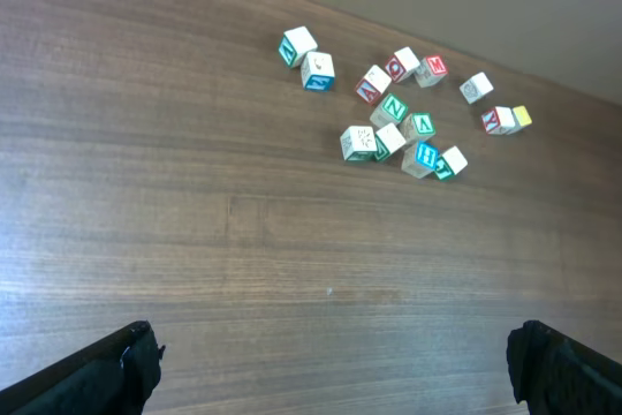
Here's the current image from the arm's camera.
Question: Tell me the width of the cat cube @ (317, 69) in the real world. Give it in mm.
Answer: about 38 mm

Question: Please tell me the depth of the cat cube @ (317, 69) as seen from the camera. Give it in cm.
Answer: about 42.2 cm

